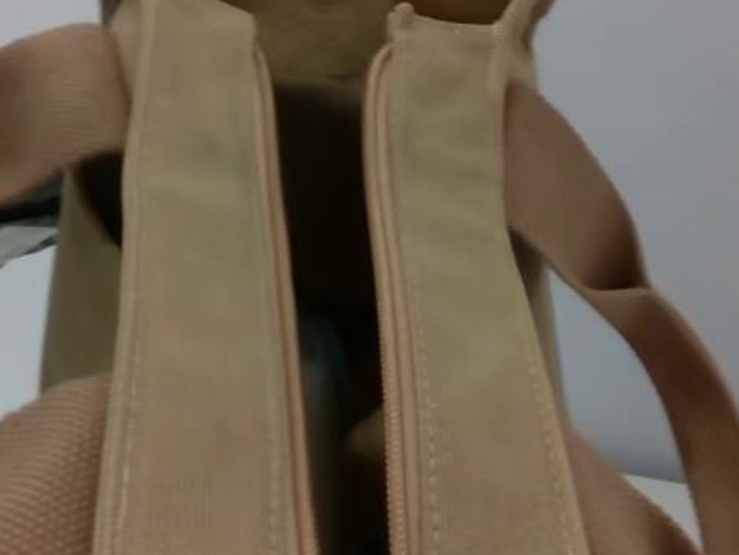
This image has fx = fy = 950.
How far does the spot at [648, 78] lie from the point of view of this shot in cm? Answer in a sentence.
The spot at [648, 78] has a depth from the camera of 58.5 centimeters.
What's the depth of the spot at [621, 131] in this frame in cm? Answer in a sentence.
From the lens, the spot at [621, 131] is about 60.4 centimeters away.
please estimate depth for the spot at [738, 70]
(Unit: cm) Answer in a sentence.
The distance from the camera to the spot at [738, 70] is 54.9 centimeters.
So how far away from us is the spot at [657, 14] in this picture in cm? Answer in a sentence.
The distance from the camera to the spot at [657, 14] comes out to 57.4 centimeters.
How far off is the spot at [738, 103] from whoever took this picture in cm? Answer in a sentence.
The distance from the camera to the spot at [738, 103] is 55.3 centimeters.
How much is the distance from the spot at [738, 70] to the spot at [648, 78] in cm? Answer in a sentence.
The 3D distance between the spot at [738, 70] and the spot at [648, 78] comes to 5.4 centimeters.
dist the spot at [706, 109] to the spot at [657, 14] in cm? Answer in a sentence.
Taking depth into account, the spot at [706, 109] and the spot at [657, 14] are 6.5 centimeters apart.
